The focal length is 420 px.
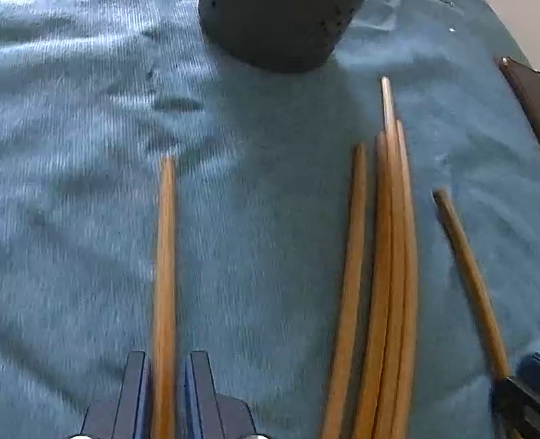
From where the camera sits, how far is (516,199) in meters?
0.243

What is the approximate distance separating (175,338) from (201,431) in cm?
4.9

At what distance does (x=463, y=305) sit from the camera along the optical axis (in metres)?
0.185

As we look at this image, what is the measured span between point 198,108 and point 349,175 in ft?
0.240

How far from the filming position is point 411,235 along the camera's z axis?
0.182 meters

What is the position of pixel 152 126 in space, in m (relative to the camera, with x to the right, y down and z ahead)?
(-0.046, -0.038, 0.160)

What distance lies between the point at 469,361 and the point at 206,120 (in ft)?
0.529

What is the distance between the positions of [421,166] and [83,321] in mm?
178

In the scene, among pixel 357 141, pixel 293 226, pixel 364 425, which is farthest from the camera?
pixel 357 141

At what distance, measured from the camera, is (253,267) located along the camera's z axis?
0.494ft

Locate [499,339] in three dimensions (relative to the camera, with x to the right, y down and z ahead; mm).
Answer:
(119, 55, 182)

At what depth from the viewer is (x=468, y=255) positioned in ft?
0.637

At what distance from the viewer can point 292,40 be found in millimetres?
184

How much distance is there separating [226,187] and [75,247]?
61 millimetres

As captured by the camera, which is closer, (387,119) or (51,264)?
(51,264)

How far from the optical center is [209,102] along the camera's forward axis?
0.177 metres

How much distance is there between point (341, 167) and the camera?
0.617 feet

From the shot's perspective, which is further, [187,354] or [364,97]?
[364,97]

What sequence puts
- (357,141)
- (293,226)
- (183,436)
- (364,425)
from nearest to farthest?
(183,436) < (364,425) < (293,226) < (357,141)

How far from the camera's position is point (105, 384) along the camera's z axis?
11.4 cm

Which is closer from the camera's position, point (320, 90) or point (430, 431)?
point (430, 431)

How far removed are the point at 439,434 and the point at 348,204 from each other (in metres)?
0.107

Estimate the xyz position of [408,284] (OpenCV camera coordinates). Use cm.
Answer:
(6.0, 2.6, 17.0)
